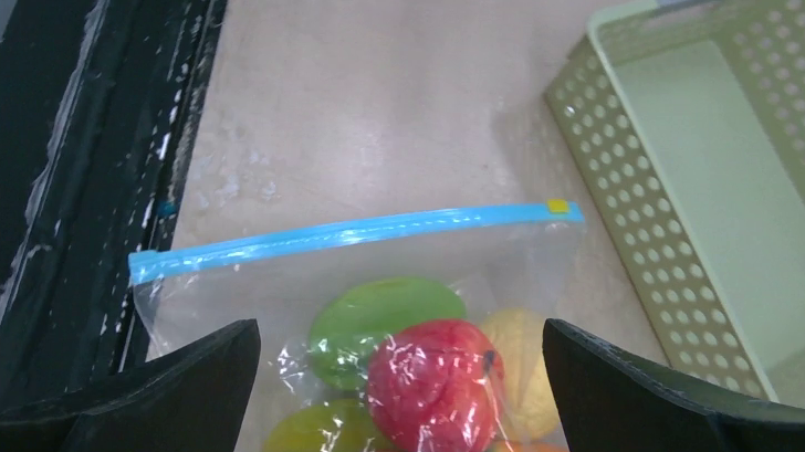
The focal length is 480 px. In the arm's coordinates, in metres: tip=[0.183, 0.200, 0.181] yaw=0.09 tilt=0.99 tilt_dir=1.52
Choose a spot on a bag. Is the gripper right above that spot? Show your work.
Bag: at (400, 303)
Where the gripper would land: (354, 326)
Gap right in the picture: about 0.026 m
Gap up in the picture: about 0.013 m
Picture right, in the arm's axes = (cos(yaw), sin(yaw)) = (cos(0.09), sin(0.09)) = (0.996, 0.090)
Picture up, in the arm's axes = (-sin(yaw), cos(yaw)) = (-0.090, 0.996)
Move = gap right * picture right + gap up * picture up = 0.026 * (0.996, 0.090) + 0.013 * (-0.090, 0.996) = (0.025, 0.015) m
New position = tip + move = (0.183, 0.200) + (0.025, 0.015) = (0.208, 0.215) m
Distance to move = sqrt(0.025^2 + 0.015^2) = 0.029 m
Lined up (within 0.02 m)? 0.029 >= 0.02, so no
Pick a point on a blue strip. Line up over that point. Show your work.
Blue strip: at (153, 264)
Where the gripper would land: (354, 326)
Gap right in the picture: about -0.103 m
Gap up in the picture: about 0.030 m
Picture right, in the arm's axes = (cos(yaw), sin(yaw)) = (cos(0.09), sin(0.09)) = (0.996, 0.090)
Picture up, in the arm's axes = (-sin(yaw), cos(yaw)) = (-0.090, 0.996)
Move = gap right * picture right + gap up * picture up = -0.103 * (0.996, 0.090) + 0.030 * (-0.090, 0.996) = (-0.105, 0.021) m
New position = tip + move = (0.183, 0.200) + (-0.105, 0.021) = (0.078, 0.221) m
Distance to move = sqrt((-0.105)^2 + 0.021^2) = 0.107 m
Lined up already (within 0.02 m)? 0.107 >= 0.02, so no
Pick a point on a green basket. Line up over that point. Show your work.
Green basket: at (707, 95)
Where the gripper would land: (354, 326)
Gap right in the picture: about 0.311 m
Gap up in the picture: about 0.192 m
Picture right, in the arm's axes = (cos(yaw), sin(yaw)) = (cos(0.09), sin(0.09)) = (0.996, 0.090)
Picture up, in the arm's axes = (-sin(yaw), cos(yaw)) = (-0.090, 0.996)
Move = gap right * picture right + gap up * picture up = 0.311 * (0.996, 0.090) + 0.192 * (-0.090, 0.996) = (0.292, 0.219) m
New position = tip + move = (0.183, 0.200) + (0.292, 0.219) = (0.475, 0.419) m
Distance to move = sqrt(0.292^2 + 0.219^2) = 0.365 m
Lined up already (within 0.02 m)? 0.365 >= 0.02, so no
